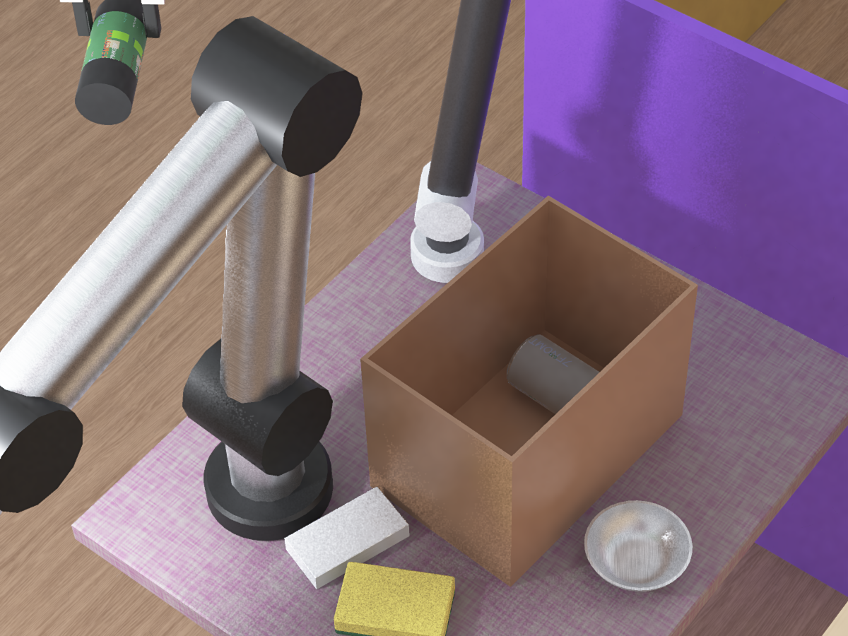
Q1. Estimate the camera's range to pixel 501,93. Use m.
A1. roughly 3.54 m

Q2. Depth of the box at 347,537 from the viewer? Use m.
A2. roughly 2.10 m

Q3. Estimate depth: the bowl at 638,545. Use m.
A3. roughly 2.11 m

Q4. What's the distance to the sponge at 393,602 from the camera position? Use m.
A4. roughly 2.04 m

